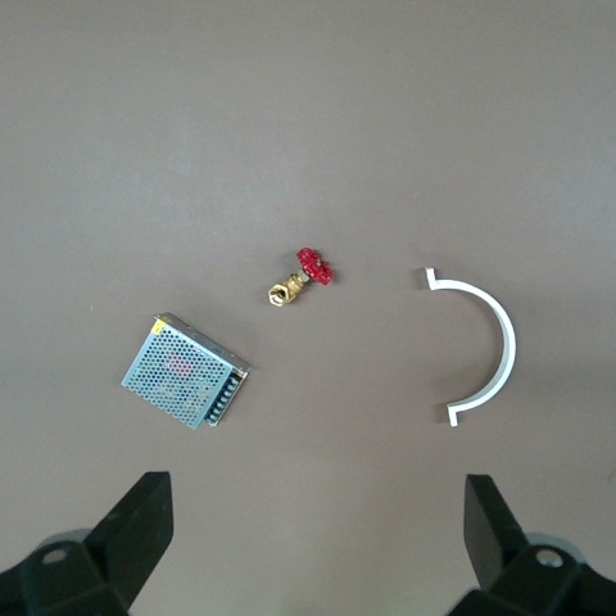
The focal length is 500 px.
- Which way must the camera pan, left or right, for the white curved bracket to leave the frame without ever passing the middle?
- Left.
- Starting from the centre of the picture, which direction leads away from the white curved bracket, left or right?
- Left.
- Pulling the metal box near (x=181, y=371) toward the side edge of the photo it's closest to: left or right?
- Left.
